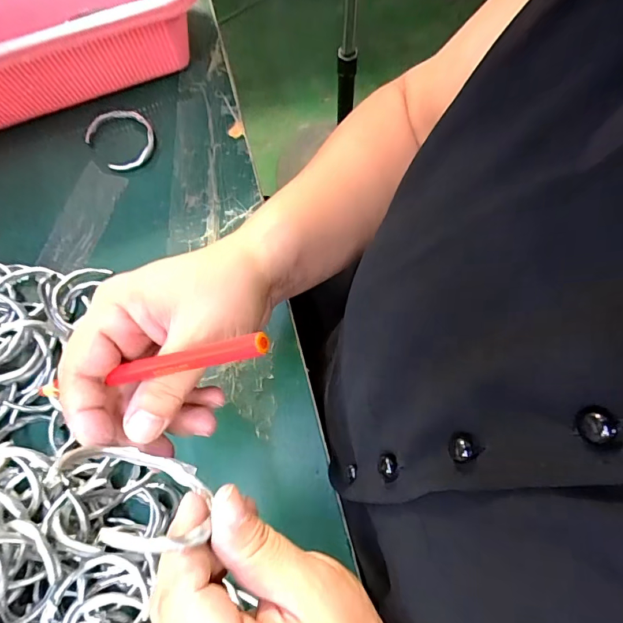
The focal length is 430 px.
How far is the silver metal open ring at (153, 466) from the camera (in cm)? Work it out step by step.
Edge pixels: (52, 469), (192, 470)
True size ≈ 5.4 cm
Apparent size = √((192 − 52)² + (470 − 469)²) = 140 px
Depth = focal length × true size / apparent size = 430 × 5.4 / 140 = 16.6 cm
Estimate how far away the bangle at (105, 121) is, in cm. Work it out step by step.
Edge pixels: (84, 141), (156, 141)
True size ≈ 6.6 cm
Apparent size = 156 − 84 = 72 px
Depth = focal length × true size / apparent size = 430 × 6.6 / 72 = 39.4 cm
